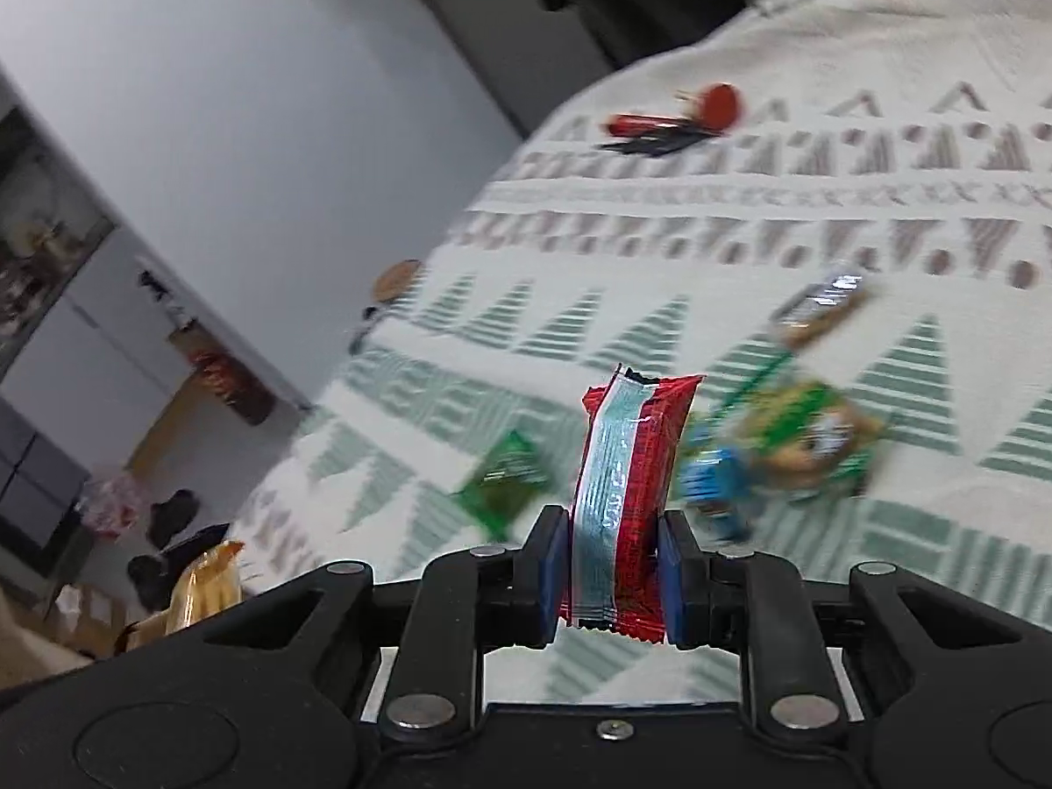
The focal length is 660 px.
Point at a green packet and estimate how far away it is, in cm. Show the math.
Position in the image: (502, 482)
Endpoints: (476, 521), (538, 448)
Span in pixels = sqrt((538 - 476)^2 + (521 - 448)^2) = 96 px
Actual span ≈ 5.6 cm
Distance from the camera = focal length * actual span / span in pixels = 660 * 5.6 / 96 = 38.5 cm
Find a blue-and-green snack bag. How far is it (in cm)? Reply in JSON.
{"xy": [716, 479], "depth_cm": 26.7}
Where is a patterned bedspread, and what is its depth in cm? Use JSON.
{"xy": [991, 278], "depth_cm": 28.6}
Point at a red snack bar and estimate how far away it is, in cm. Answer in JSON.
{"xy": [628, 479], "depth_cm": 13.9}
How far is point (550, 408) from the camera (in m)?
0.412
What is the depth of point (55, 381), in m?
1.832
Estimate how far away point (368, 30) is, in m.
1.398
